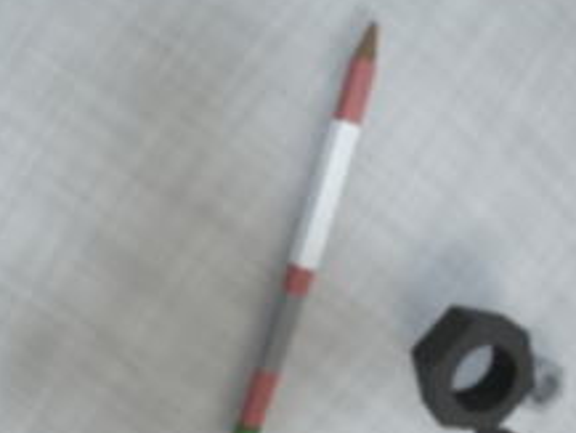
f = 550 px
camera-to-pixel (290, 131) distance	14.5 centimeters
measured depth of pixel (513, 155)	15.4 centimeters
range to the pencil at (306, 245)	14.2 centimeters
measured depth of pixel (447, 274)	15.6 centimeters
distance from camera to the nut at (495, 381)	15.5 centimeters
estimated depth of pixel (237, 243)	14.7 centimeters
distance from camera to pixel (195, 181)	14.4 centimeters
viewer distance to pixel (415, 189)	15.2 centimeters
